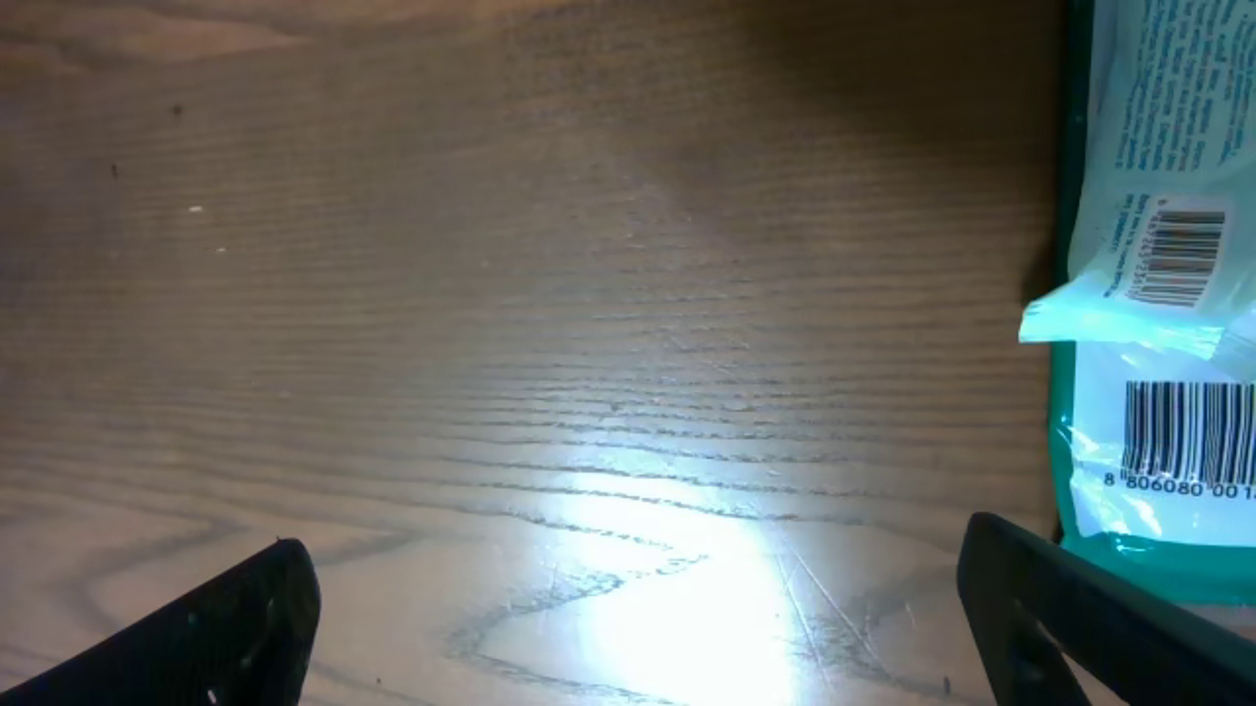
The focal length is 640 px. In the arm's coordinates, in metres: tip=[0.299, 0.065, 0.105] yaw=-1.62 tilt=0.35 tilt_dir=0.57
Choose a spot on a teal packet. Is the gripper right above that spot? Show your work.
Teal packet: pixel (1152, 408)
Where the gripper would land: (699, 406)
Gap right in the picture: about 0.123 m
Gap up in the picture: about 0.009 m
Picture right, in the arm's axes = (cos(yaw), sin(yaw)) = (cos(-1.62), sin(-1.62)) = (-0.049, -0.999)
Picture up, in the arm's axes = (-sin(yaw), cos(yaw)) = (0.999, -0.049)
Move = gap right * picture right + gap up * picture up = 0.123 * (-0.049, -0.999) + 0.009 * (0.999, -0.049) = (0.003, -0.123) m
New position = tip + move = (0.299, 0.065) + (0.003, -0.123) = (0.302, -0.058) m
Length of the move = sqrt(0.003^2 + (-0.123)^2) = 0.123 m
Lined up (within 0.02 m)? 0.123 >= 0.02, so no
